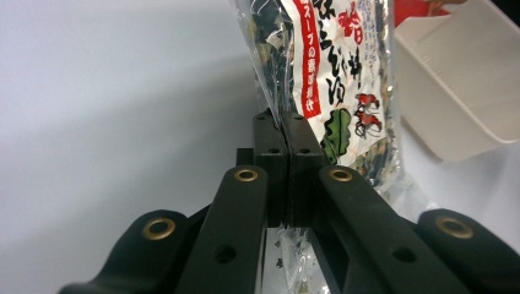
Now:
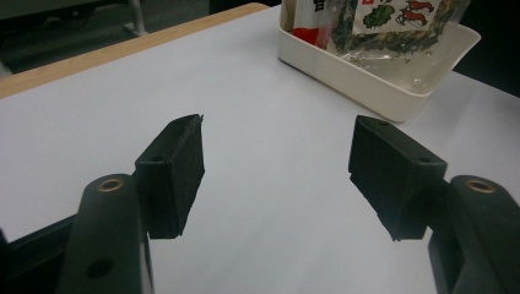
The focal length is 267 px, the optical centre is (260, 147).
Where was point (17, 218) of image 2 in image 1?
out of view
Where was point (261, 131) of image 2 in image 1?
hidden
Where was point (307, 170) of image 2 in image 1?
hidden
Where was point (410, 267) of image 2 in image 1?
out of view
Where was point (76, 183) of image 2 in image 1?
out of view
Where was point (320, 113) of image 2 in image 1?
hidden
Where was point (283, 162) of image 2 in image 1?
hidden
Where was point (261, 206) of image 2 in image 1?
hidden
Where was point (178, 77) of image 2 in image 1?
out of view
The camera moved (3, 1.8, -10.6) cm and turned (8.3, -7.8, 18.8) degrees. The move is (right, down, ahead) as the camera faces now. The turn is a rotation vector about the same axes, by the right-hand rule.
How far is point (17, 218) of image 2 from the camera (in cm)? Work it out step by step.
Same point in image 1: out of view, so can't triangulate
Depth ≈ 20.1 cm
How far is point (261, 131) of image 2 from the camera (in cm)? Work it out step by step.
Same point in image 1: hidden, so can't triangulate
Depth ≈ 29.9 cm
